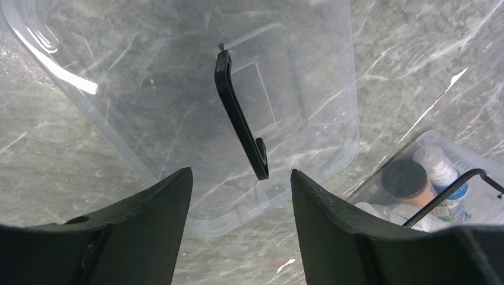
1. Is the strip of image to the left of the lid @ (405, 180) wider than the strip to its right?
yes
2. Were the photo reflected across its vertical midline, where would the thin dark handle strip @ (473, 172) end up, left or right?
left
